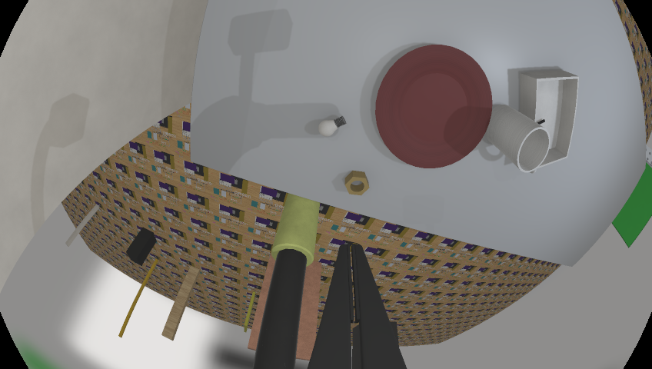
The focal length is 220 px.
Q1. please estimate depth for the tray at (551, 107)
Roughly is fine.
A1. 21 centimeters.

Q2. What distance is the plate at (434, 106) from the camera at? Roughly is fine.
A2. 25 centimeters.

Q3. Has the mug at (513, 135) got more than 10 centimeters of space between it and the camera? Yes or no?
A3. Yes.

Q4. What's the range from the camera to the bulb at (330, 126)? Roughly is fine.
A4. 26 centimeters.

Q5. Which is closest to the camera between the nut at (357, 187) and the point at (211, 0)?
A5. The point at (211, 0).

